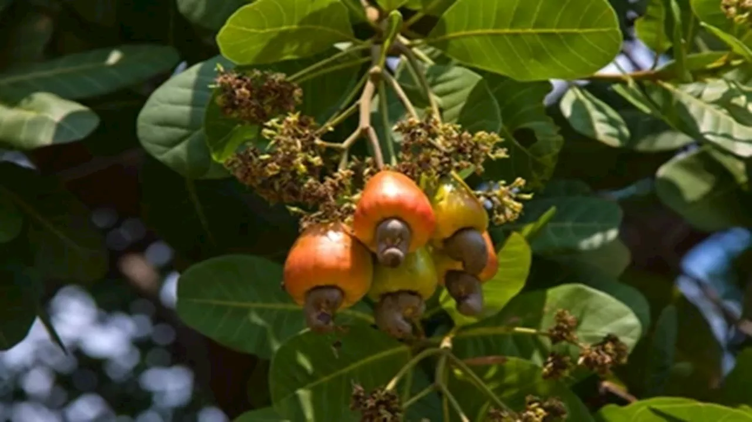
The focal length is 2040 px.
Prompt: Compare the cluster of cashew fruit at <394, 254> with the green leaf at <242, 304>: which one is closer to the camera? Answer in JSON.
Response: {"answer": "cluster of cashew fruit"}

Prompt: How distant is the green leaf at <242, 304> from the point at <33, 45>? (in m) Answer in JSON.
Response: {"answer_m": 0.51}

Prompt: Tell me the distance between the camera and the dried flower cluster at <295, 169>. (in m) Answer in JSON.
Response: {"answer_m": 1.47}

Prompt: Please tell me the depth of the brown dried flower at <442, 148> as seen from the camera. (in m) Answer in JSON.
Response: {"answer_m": 1.47}

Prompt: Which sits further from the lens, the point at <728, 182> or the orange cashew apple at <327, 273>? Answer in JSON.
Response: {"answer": "point at <728, 182>"}

